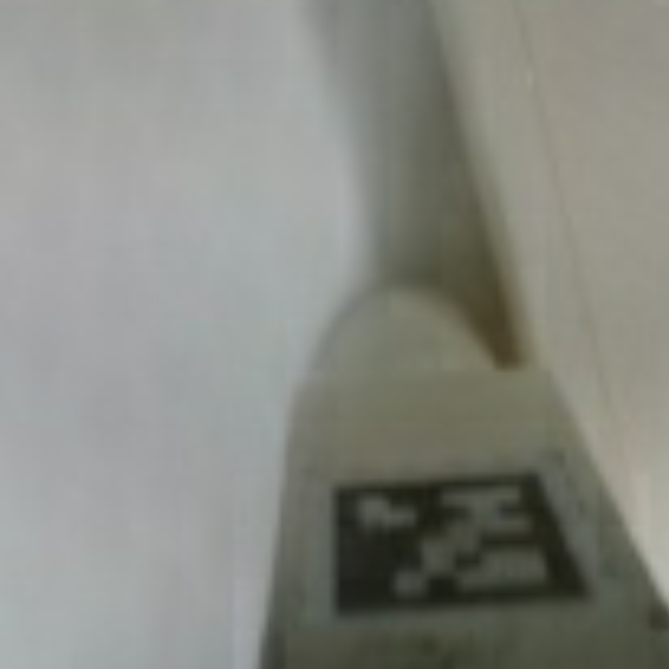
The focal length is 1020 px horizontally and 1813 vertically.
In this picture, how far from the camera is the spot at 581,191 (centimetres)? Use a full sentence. Measured from the camera, the spot at 581,191 is 12.0 cm away.
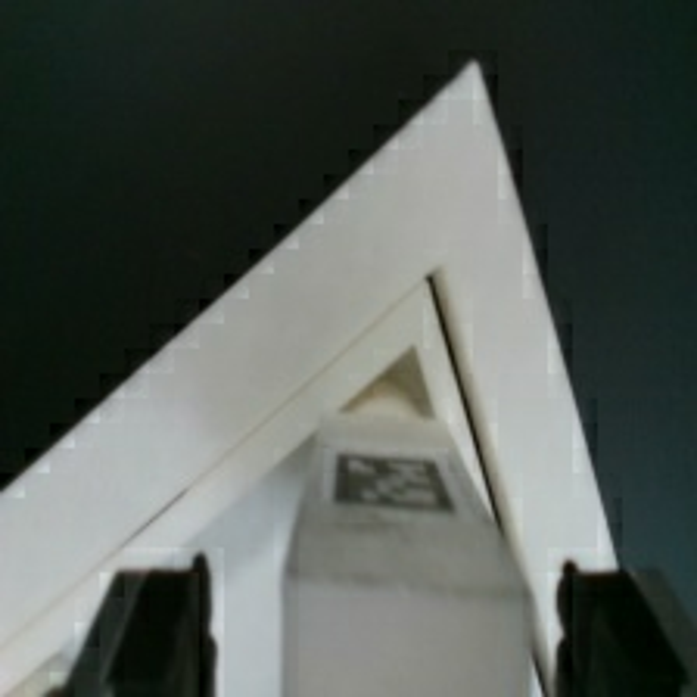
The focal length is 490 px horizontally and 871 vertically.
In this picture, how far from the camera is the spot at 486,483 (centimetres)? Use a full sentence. Measured from the camera, the spot at 486,483 is 12.7 cm away.
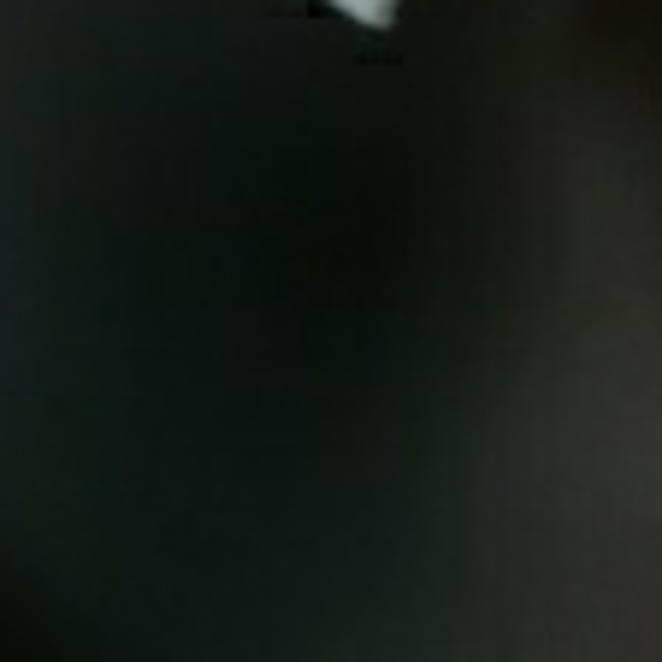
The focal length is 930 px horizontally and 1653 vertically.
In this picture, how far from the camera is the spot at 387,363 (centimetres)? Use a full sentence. Measured from the camera, the spot at 387,363 is 13.6 cm away.
